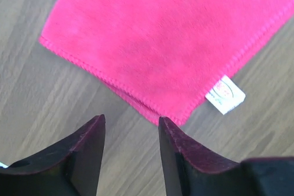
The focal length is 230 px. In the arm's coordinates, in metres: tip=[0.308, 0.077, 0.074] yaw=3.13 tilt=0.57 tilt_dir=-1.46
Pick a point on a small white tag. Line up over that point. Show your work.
Small white tag: at (226, 94)
Spot straight below the gripper: (138, 95)
Gap right in the image ≈ 0.075 m
Gap up in the image ≈ 0.002 m
Image right, in the arm's axes = (cos(yaw), sin(yaw)) = (cos(3.13), sin(3.13)) = (-1.000, 0.012)
Image up, in the arm's axes = (-sin(yaw), cos(yaw)) = (-0.012, -1.000)
Move = gap right · image right + gap up · image up = 0.075 · (-1.000, 0.012) + 0.002 · (-0.012, -1.000) = (-0.075, -0.001) m
Goal = tip + move = (0.308, 0.077) + (-0.075, -0.001) = (0.233, 0.076) m
Length of the move = √((-0.075)² + (-0.001)²) = 0.075 m
Lined up to begin with (within 0.02 m)? 0.075 ≥ 0.02, so no
